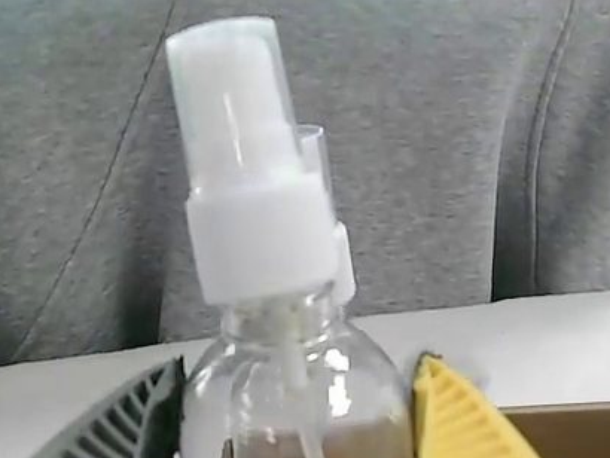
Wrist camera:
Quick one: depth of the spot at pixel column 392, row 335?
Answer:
Looks like 41.2 centimetres.
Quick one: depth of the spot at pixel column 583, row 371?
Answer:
Looks like 37.6 centimetres.
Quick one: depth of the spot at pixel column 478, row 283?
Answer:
Looks like 44.1 centimetres.
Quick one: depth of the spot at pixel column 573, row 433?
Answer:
Looks like 24.0 centimetres.
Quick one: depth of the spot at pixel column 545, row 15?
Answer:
Looks like 38.5 centimetres.
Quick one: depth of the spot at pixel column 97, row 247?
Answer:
Looks like 37.4 centimetres.
